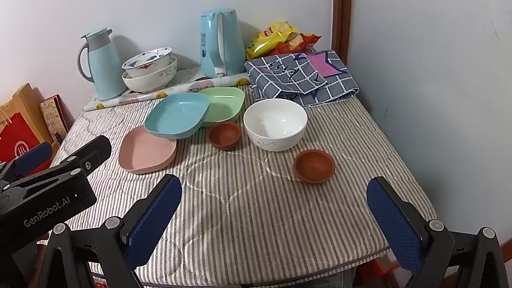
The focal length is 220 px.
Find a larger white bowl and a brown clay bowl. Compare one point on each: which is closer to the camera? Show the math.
Larger white bowl: at (276, 122), depth ≈ 46.3 cm
Brown clay bowl: at (314, 166), depth ≈ 38.3 cm
Comparison: 38.3 < 46.3
Closer to the camera: brown clay bowl
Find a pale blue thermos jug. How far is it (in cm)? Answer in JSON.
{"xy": [222, 51], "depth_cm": 59.6}
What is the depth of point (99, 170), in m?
0.378
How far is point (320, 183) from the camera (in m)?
0.343
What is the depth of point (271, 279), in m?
0.240
